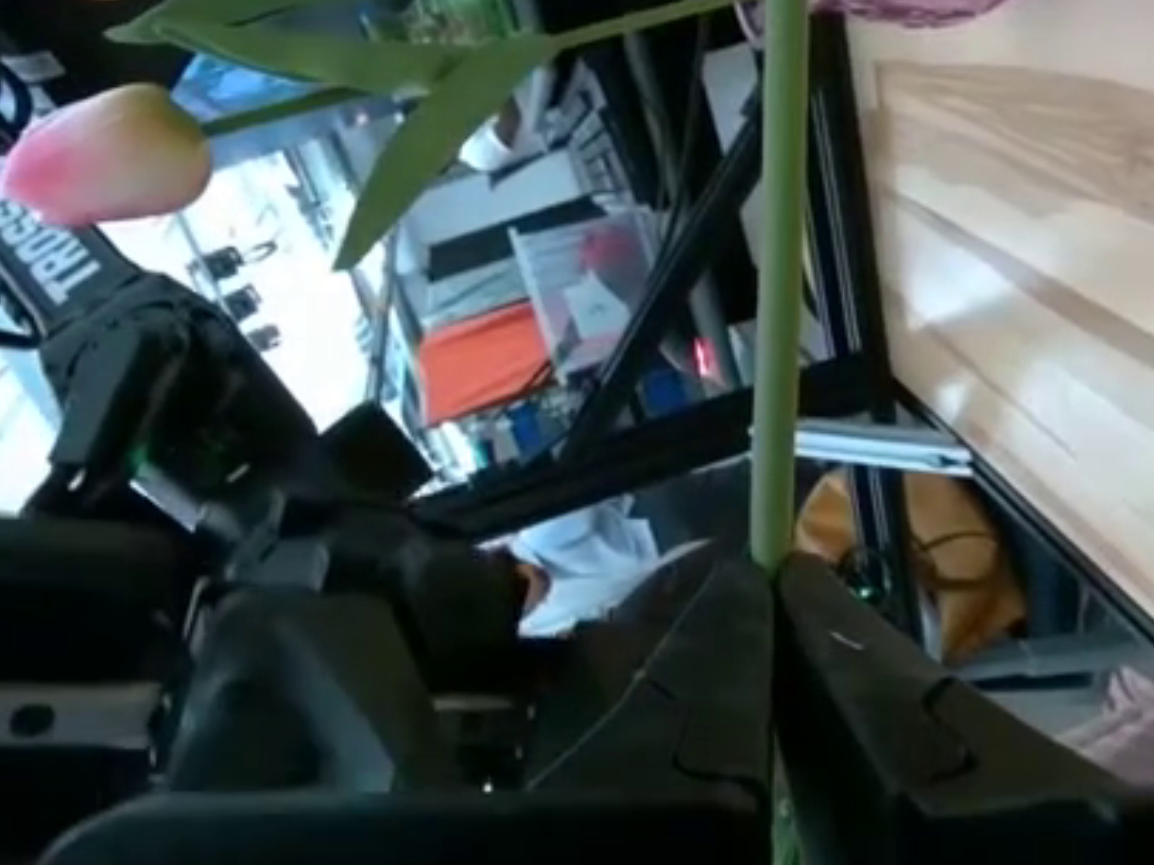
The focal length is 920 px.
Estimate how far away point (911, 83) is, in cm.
46.7
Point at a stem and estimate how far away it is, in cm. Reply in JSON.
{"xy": [786, 165], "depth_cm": 10.9}
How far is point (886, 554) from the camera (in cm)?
71.9
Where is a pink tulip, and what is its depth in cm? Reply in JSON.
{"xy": [111, 160], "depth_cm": 21.7}
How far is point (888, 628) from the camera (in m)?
0.083
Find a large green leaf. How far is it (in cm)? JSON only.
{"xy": [489, 72], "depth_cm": 26.6}
